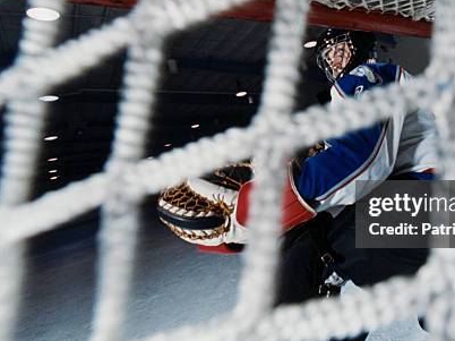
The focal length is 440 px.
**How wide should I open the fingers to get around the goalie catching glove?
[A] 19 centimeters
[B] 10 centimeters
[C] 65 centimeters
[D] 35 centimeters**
[A] 19 centimeters

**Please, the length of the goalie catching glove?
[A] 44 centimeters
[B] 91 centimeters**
[A] 44 centimeters

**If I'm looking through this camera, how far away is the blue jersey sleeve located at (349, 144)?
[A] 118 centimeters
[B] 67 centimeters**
[A] 118 centimeters

